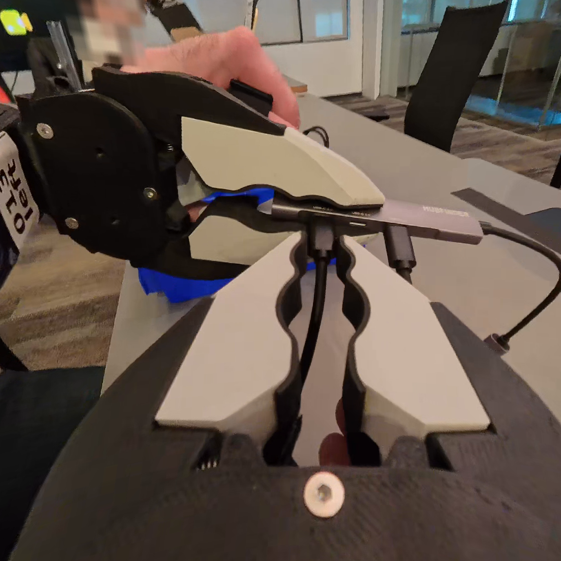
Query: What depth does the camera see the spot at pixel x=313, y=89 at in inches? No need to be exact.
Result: 189 inches
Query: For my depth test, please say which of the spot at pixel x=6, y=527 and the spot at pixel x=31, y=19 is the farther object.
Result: the spot at pixel x=31, y=19
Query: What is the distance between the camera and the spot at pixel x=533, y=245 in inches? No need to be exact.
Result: 6 inches
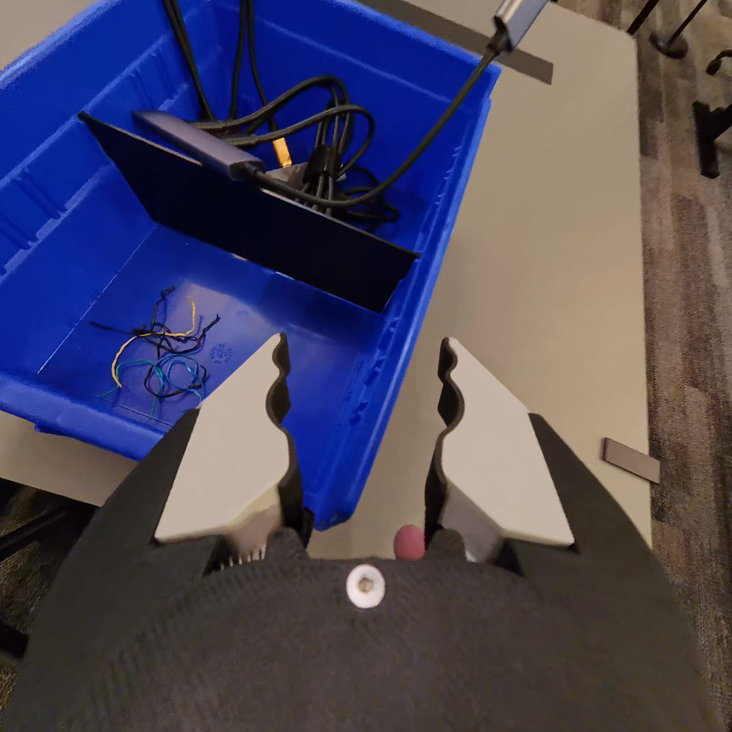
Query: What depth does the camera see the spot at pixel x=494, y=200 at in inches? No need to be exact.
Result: 12 inches
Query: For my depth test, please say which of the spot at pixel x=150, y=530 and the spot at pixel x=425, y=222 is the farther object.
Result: the spot at pixel x=425, y=222
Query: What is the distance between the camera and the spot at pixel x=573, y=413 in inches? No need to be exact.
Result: 10 inches
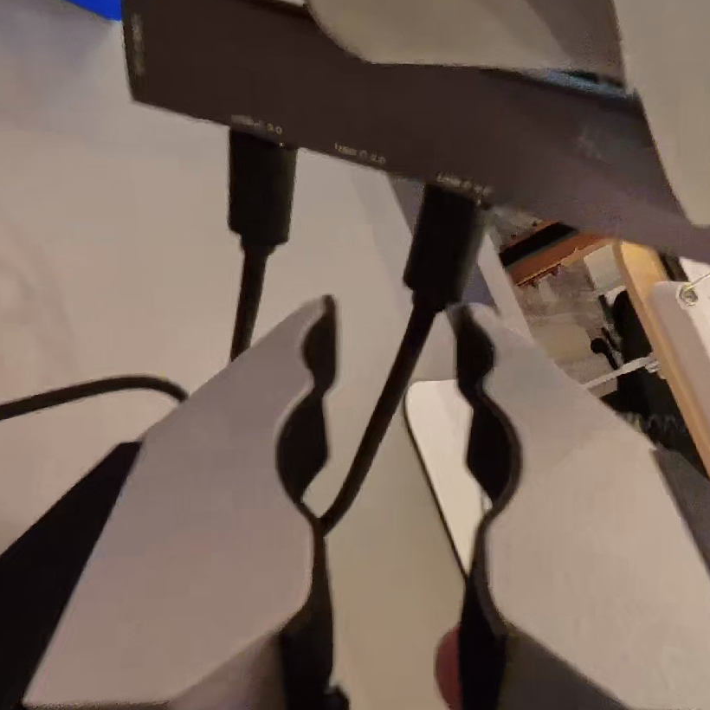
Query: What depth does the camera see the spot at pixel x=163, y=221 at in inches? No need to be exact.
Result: 14 inches
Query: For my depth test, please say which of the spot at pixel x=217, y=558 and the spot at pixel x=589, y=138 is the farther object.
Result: the spot at pixel x=589, y=138
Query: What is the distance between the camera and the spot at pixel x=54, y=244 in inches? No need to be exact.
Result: 11 inches
